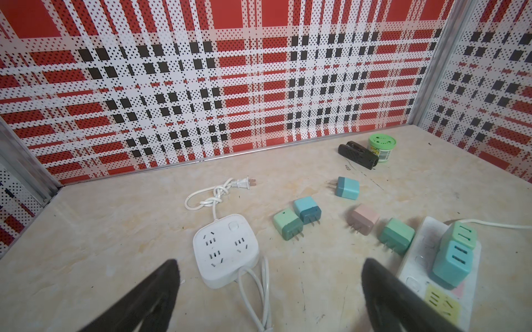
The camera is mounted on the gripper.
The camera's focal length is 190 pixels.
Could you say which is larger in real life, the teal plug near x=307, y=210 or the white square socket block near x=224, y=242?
the white square socket block
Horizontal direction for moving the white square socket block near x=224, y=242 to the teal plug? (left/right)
right
